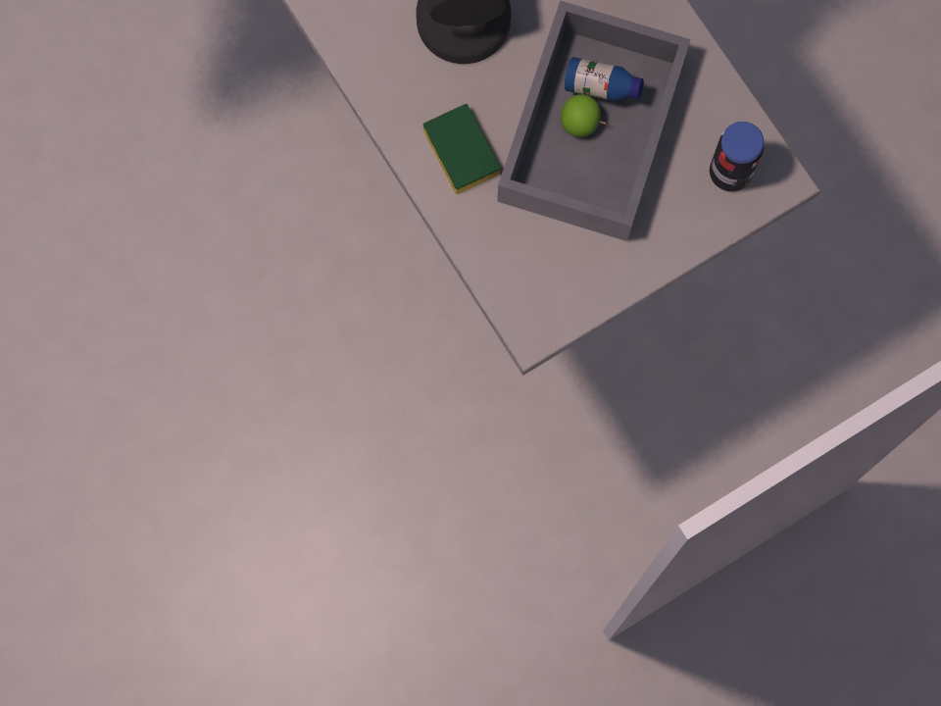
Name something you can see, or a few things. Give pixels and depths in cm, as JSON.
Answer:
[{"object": "sponge", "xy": [462, 148], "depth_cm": 282.8}, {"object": "jar", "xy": [736, 156], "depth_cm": 271.2}]

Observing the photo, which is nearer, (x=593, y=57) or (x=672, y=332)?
(x=593, y=57)

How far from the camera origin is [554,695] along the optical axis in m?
3.56

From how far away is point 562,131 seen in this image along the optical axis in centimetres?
286.3

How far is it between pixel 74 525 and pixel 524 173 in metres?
1.28

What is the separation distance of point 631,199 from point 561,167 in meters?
0.14

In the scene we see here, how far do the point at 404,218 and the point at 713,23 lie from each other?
739 millimetres

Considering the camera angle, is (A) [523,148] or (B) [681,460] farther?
(B) [681,460]

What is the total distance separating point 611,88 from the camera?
2801 mm

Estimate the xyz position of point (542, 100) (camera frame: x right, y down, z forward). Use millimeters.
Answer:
(107, -376, 2874)

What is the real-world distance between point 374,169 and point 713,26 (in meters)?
0.74

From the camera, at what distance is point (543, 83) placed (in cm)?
283.0

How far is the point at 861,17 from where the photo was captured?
3869 millimetres

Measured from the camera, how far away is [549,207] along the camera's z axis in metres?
2.79

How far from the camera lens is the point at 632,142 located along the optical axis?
2.86m

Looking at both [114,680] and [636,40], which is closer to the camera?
[636,40]

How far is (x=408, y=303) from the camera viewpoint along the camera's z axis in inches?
146.91

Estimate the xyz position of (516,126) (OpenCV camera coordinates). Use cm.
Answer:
(6.8, -33.7, 286.8)
